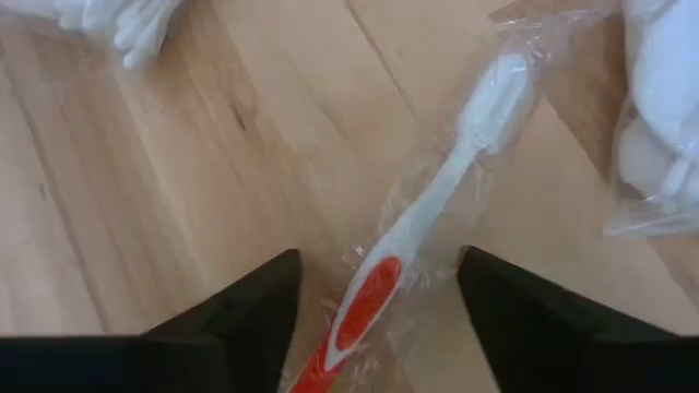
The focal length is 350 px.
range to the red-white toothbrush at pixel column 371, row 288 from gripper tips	0.012 m
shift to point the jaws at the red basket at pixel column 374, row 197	Not visible
